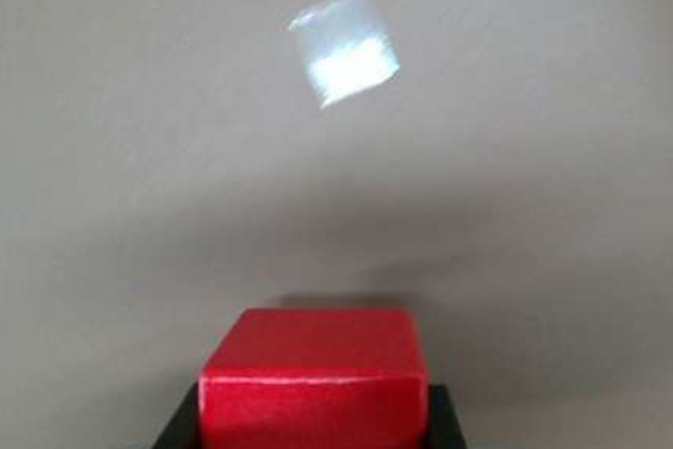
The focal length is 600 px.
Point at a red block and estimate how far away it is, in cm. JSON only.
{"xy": [311, 392], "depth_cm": 12.7}
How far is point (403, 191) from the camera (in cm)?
19.3
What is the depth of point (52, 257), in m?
0.196
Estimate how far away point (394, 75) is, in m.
0.190
